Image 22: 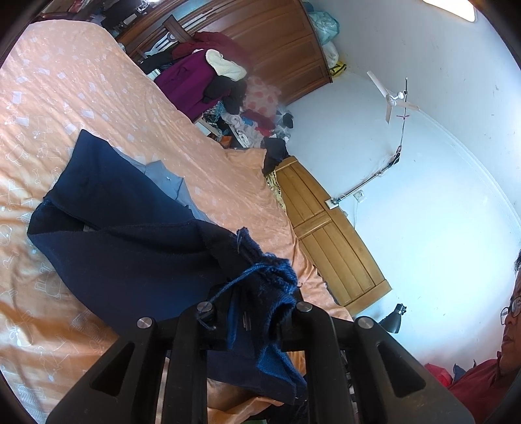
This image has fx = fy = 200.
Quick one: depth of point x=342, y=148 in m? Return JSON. {"answer_m": 1.76}
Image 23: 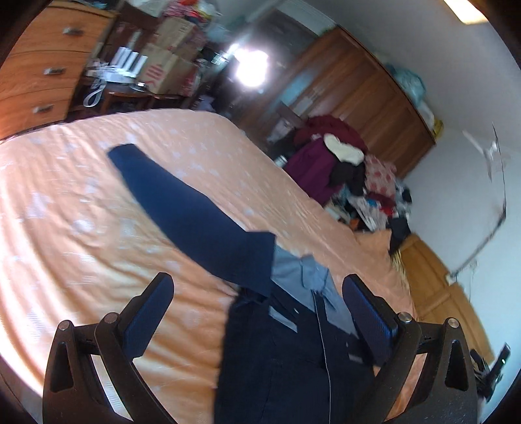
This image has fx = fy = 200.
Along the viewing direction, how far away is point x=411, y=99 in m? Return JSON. {"answer_m": 1.57}
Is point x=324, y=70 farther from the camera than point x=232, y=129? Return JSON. {"answer": true}
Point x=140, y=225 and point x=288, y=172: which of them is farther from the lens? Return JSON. {"answer": "point x=288, y=172"}
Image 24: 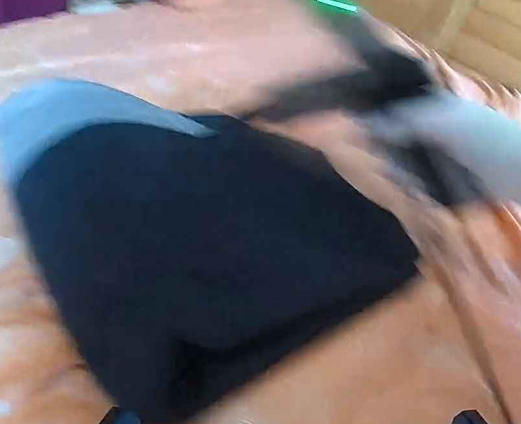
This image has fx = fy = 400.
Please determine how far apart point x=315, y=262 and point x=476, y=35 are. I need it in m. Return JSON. {"answer_m": 1.10}
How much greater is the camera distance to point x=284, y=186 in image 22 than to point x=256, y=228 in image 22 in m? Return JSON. {"answer_m": 0.84}
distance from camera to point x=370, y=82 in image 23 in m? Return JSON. {"answer_m": 1.60}
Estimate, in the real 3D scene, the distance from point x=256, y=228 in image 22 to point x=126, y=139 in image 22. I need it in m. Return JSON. {"answer_m": 0.70}
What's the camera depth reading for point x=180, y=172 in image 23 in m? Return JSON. {"answer_m": 0.45}
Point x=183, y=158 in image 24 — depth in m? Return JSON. {"answer_m": 0.30}
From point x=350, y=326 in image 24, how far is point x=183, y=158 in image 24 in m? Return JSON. {"answer_m": 0.18}
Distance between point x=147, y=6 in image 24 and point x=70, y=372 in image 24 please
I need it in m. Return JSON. {"answer_m": 1.27}
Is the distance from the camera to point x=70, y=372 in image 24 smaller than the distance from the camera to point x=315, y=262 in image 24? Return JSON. {"answer": true}
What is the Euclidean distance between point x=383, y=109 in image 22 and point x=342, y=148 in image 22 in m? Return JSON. {"answer_m": 0.78}
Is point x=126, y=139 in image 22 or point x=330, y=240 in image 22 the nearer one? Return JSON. {"answer": "point x=126, y=139 in image 22"}
